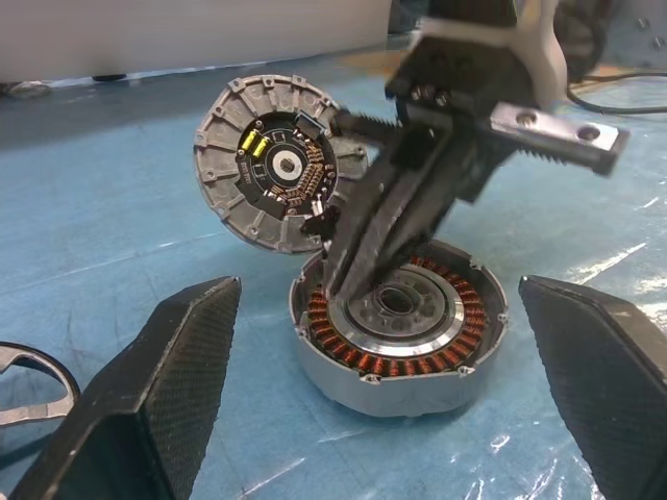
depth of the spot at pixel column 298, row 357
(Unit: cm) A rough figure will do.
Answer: ~19 cm
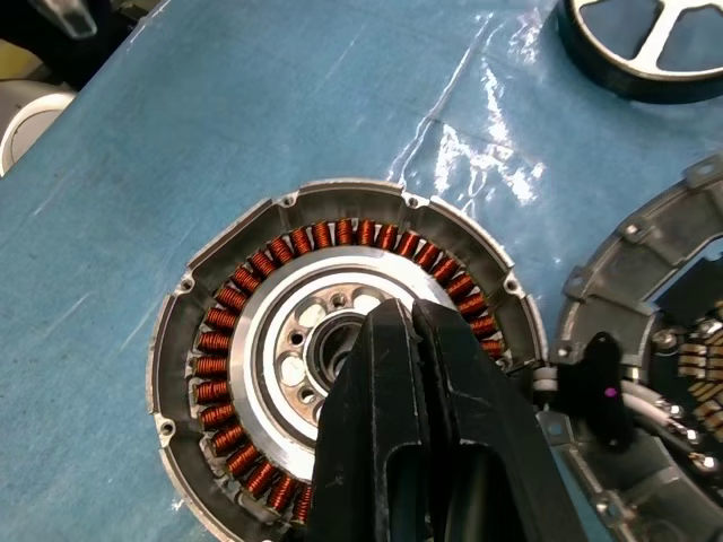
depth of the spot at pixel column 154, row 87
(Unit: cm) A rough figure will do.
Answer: ~18 cm
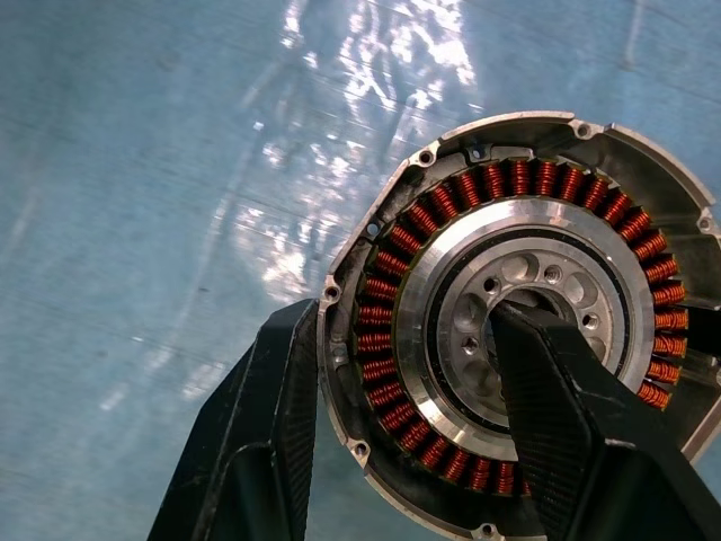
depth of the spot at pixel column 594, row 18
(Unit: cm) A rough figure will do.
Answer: ~15 cm
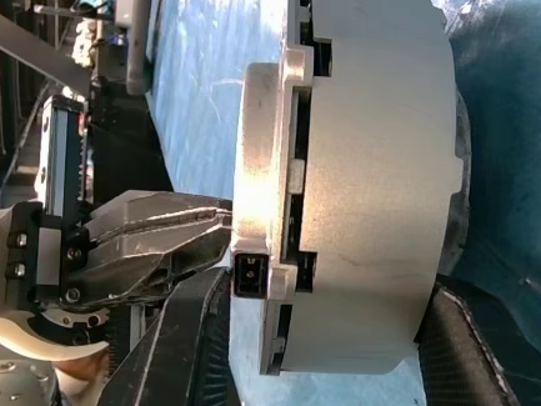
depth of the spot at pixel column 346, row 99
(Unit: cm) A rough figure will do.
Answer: ~8 cm
